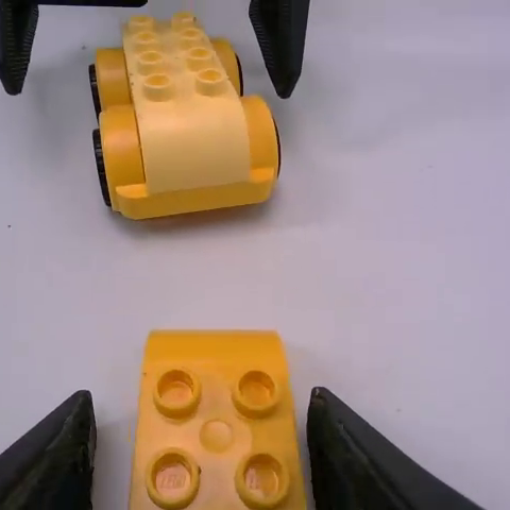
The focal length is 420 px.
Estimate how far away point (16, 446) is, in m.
0.07
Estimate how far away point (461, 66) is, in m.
0.23
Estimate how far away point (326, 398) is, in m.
0.09
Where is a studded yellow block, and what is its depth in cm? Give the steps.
Position in the image: (216, 443)
Opposite edges: (138, 420), (293, 420)
Size in the image = 293 - 138 = 155 px
True size ≈ 3.1 cm
Distance from the camera = focal length * true size / size in the image = 420 * 3.1 / 155 = 8.4 cm
